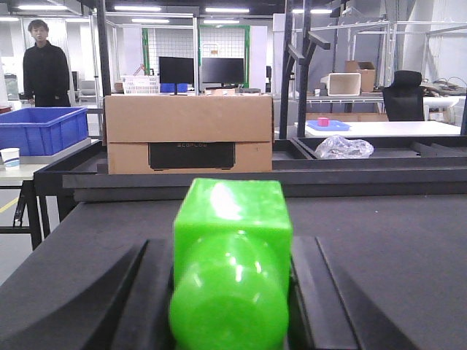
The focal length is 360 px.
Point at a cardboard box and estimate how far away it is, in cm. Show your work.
Position in the image: (188, 133)
Edge pixels: (106, 134), (273, 134)
Size in the image = 273 - 106 = 167 px
Physical size ≈ 44.9 cm
Distance = focal length * physical size / size in the image = 360 * 44.9 / 167 = 96.8 cm
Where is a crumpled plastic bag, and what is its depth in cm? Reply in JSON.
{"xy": [342, 146], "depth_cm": 176.1}
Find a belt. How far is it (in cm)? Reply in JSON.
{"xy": [393, 249], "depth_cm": 73.5}
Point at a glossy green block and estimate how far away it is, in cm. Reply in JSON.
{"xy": [231, 214], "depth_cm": 9.7}
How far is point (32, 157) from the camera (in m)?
1.520
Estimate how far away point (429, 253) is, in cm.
71.5
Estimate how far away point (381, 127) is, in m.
2.401
